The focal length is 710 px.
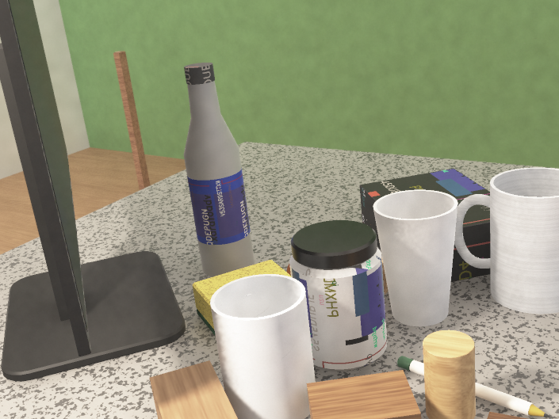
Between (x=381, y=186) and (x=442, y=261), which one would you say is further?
(x=381, y=186)

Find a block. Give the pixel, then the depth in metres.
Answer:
[365, 409], 0.492 metres

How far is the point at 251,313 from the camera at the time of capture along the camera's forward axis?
573 mm

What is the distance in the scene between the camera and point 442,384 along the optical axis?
501mm

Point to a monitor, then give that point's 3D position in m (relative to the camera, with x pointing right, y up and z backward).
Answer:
[112, 285], at (-0.183, -0.083, -0.777)

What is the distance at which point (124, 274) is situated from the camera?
801 millimetres

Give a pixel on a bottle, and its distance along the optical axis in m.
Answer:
(215,179), 0.746 m

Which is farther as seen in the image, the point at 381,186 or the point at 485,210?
the point at 381,186

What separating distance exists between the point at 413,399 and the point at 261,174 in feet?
2.175

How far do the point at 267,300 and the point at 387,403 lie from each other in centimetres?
13.0

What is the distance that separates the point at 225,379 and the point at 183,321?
0.159 meters

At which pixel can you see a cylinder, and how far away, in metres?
[449,378], 0.497 metres

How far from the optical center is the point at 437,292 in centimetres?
63.1

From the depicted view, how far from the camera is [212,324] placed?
26.34 inches

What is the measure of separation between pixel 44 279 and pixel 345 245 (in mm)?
410

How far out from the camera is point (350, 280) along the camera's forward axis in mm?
558

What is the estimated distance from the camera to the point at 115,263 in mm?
833

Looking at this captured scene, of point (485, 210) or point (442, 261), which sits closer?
point (442, 261)

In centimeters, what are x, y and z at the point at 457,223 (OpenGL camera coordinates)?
(17.3, -1.4, -68.1)

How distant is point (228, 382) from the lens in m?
0.534

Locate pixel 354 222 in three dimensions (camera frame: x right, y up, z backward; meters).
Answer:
(0.065, -0.012, -0.605)
